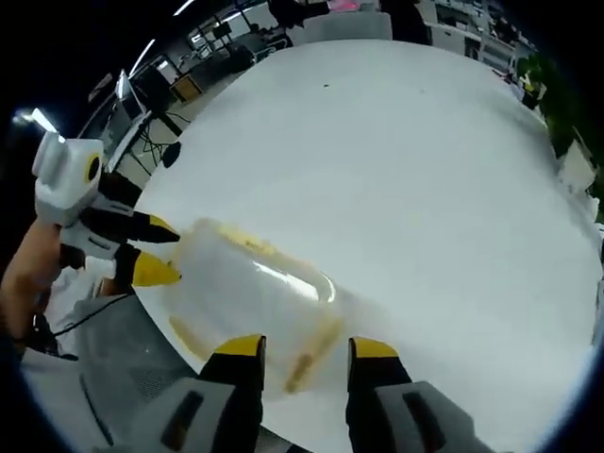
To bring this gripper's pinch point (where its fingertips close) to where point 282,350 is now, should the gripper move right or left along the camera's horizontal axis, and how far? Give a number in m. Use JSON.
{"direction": "left", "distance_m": 0.034}

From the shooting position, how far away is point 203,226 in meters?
0.291

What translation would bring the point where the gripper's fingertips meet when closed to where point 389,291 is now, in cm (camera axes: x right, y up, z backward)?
(7.2, 0.5, -4.9)

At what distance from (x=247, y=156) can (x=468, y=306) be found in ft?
1.261

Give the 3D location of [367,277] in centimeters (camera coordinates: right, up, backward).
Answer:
(6.4, -3.9, -18.8)

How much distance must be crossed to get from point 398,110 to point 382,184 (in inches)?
6.58

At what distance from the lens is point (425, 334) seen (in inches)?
5.85

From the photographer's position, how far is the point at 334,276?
7.87 inches

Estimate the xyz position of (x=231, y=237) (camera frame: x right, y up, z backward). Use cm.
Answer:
(-9.9, 0.2, -26.3)

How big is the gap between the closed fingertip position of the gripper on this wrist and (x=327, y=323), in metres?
0.065

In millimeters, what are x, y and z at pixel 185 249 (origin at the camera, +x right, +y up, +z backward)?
(-196, -17, -289)

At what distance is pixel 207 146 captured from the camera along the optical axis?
0.394m

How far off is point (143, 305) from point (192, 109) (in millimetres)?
3079

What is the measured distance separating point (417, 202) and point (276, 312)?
7.90 inches

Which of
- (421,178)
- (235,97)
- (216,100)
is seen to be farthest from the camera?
(216,100)

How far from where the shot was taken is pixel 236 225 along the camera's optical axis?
268mm

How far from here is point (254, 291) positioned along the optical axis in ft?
0.730

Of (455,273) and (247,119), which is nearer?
(455,273)

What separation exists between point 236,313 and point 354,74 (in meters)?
0.535

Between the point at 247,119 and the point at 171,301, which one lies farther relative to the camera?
the point at 247,119

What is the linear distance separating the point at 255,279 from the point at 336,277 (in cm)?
9.6

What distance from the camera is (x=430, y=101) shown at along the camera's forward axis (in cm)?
24.3

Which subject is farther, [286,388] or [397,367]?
[286,388]

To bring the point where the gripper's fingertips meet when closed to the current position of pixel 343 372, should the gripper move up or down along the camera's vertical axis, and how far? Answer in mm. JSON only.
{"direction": "down", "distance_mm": 75}

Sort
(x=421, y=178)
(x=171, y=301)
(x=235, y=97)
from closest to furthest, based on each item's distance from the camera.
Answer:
(x=421, y=178), (x=171, y=301), (x=235, y=97)

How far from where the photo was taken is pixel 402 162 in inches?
8.66

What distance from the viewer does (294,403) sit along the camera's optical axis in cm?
16.0
